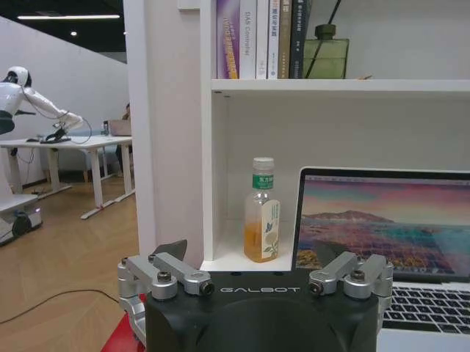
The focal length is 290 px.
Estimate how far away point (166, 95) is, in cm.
76.1
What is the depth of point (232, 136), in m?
0.755
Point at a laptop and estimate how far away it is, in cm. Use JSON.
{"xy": [389, 235], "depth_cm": 45.5}
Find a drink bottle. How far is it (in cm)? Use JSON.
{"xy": [262, 212], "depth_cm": 54.2}
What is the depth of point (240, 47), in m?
0.537
